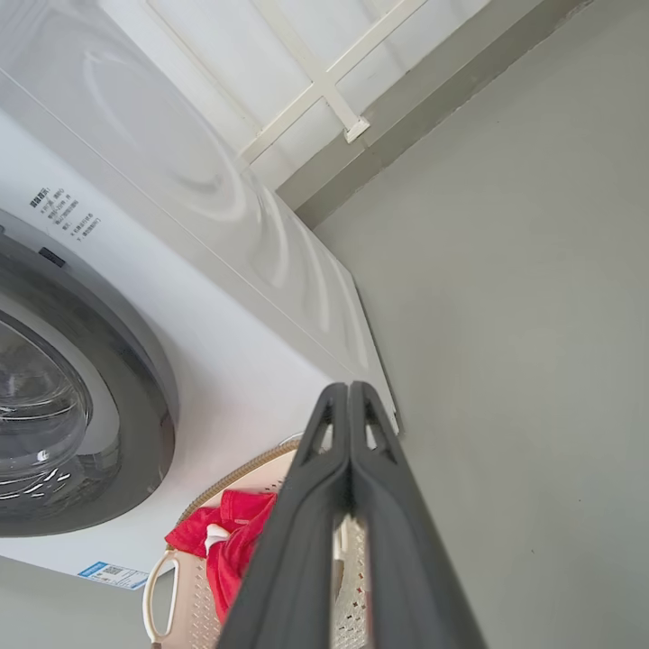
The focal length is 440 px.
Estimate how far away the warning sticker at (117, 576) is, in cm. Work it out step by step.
Actual span ~ 10.4 cm
Edge pixels: (86, 569), (145, 582)
Span in the image = sqrt((145 - 86)**2 + (582 - 569)**2) = 60 px
Distance from the camera = focal length * actual span / span in the image = 440 * 10.4 / 60 = 76.3 cm
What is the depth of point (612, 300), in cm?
56.0
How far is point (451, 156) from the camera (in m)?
1.024
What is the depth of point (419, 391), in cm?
68.5
